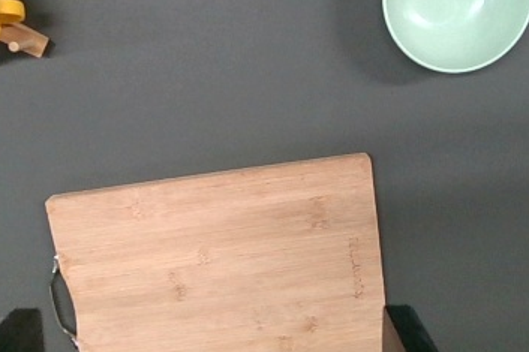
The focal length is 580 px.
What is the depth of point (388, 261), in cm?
61.7
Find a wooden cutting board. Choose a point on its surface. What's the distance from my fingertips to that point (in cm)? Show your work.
Where the fingertips would meet: at (215, 344), depth ~ 16.4 cm
Wooden cutting board: at (228, 279), depth ~ 60.7 cm
Forward = object depth - fingertip depth = 60.7 - 16.4 = 44.3 cm
Right of the fingertips ~ -1.4 cm
Down from the fingertips ~ 10.0 cm
Straight-line distance = sqrt(forward**2 + right**2 + down**2) = sqrt(44.3**2 + (-1.4)**2 + 10.0**2) = 45.4 cm
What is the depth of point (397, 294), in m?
0.62
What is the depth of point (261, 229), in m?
0.60
